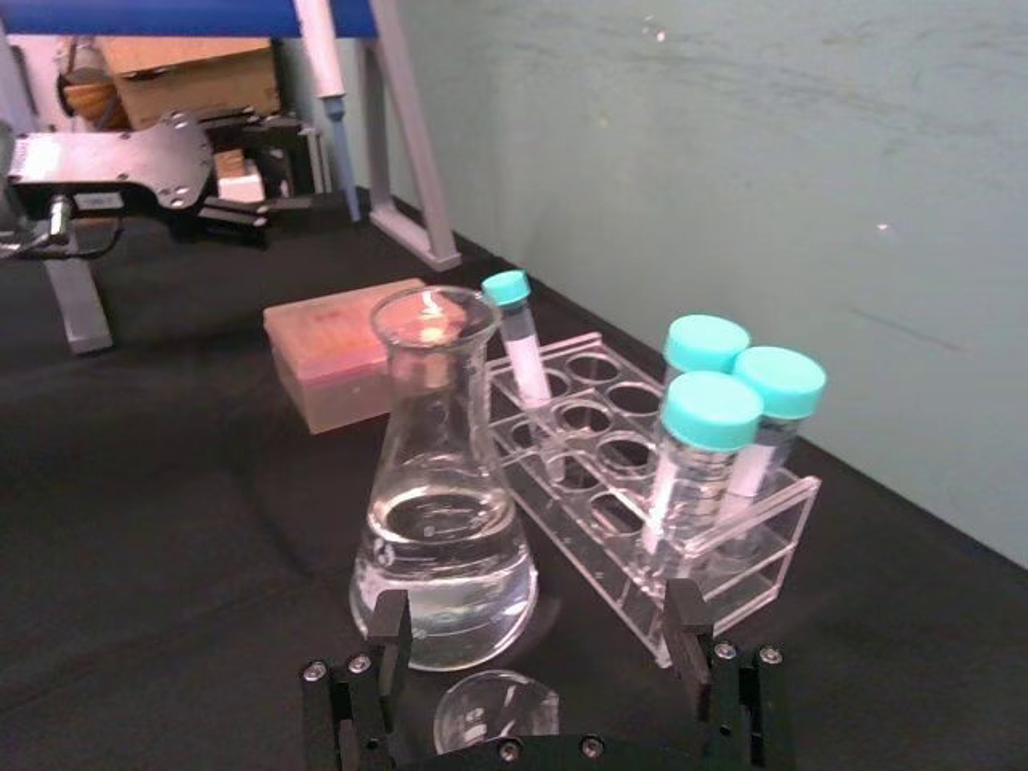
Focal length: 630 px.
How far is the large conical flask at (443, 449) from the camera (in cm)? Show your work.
Actual size: about 15.7 cm
Edge pixels: (443, 286), (443, 669)
Size in the image = 669 - 286 = 383 px
Distance = focal length * actual size / size in the image = 630 * 15.7 / 383 = 25.8 cm
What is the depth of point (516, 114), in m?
1.007
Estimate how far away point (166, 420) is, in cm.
40.8
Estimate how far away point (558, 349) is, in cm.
36.1
